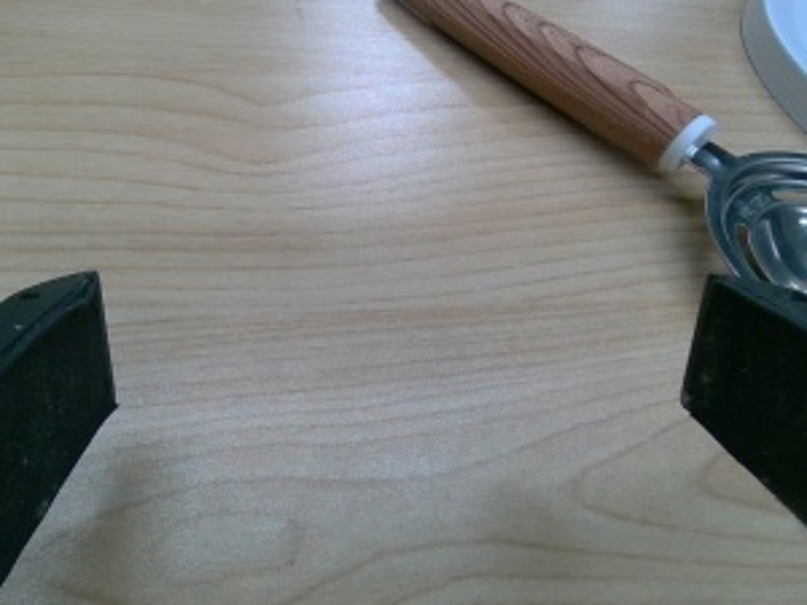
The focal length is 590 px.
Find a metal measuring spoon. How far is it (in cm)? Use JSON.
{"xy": [805, 213], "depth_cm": 15.2}
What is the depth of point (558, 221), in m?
0.15
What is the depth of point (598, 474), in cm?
11.5
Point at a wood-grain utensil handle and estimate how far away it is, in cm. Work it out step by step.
Pixel: (585, 82)
Edges: (525, 86), (561, 29)
Size in pixels = √((561 − 525)² + (86 − 29)²) = 67 px
Physical size ≈ 1.9 cm
Distance = focal length × physical size ÷ size in pixels = 590 × 1.9 ÷ 67 = 16.7 cm
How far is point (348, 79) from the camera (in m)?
0.18
